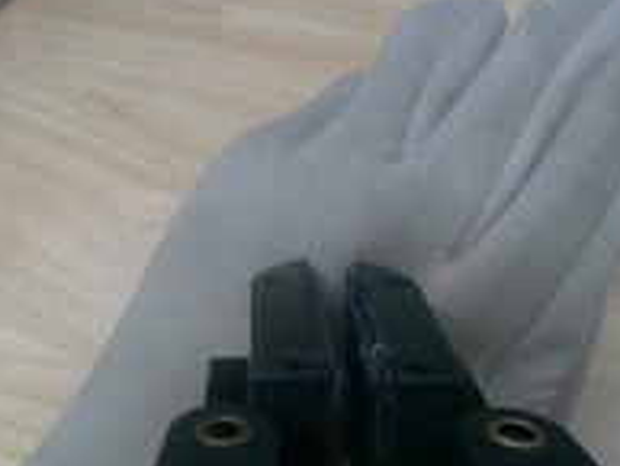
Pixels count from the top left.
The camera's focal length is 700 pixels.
Prompt: How far apart, point to point, are point column 27, row 188 and point column 371, row 249?
A. 3.7 inches
B. 2.1 inches
C. 6.2 inches
D. 10.7 inches
Response: C

Prompt: What's the range from the camera to point column 371, row 249?
A. 4.4 inches
B. 6.4 inches
Response: A

Prompt: i need the depth for point column 332, row 197
A. 4.8 inches
B. 10.1 inches
Response: A

Prompt: Which would the camera see as farther away: point column 374, row 191 or point column 332, row 33?
A. point column 332, row 33
B. point column 374, row 191
Response: A

Prompt: Range to point column 367, row 11?
A. 10.8 inches
B. 23.3 inches
Response: A

Prompt: Does point column 27, row 188 lie beyond 5 inches of the camera?
A. Yes
B. No
Response: A

Prompt: the camera and point column 114, row 210 less than 20 inches apart?
A. No
B. Yes
Response: B

